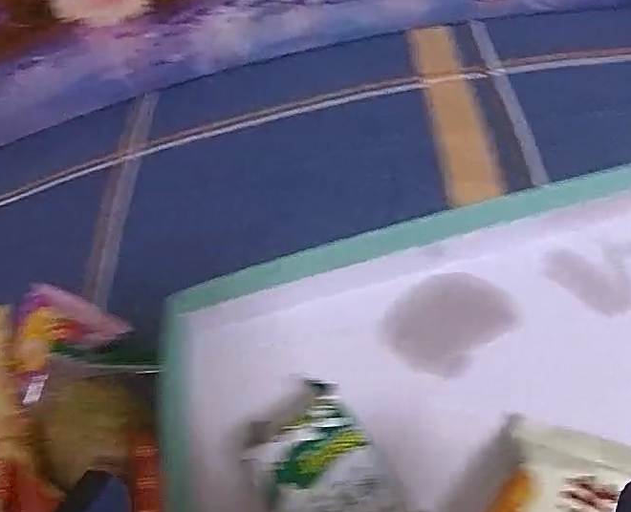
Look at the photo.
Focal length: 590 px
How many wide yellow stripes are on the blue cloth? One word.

One

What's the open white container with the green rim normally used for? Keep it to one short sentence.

It's normally used for holding or storing items.

I want to know how far pixel (49, 119) is from the camera.

438 millimeters.

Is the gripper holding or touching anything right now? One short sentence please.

No, the gripper doesn't appear to be holding or touching anything.

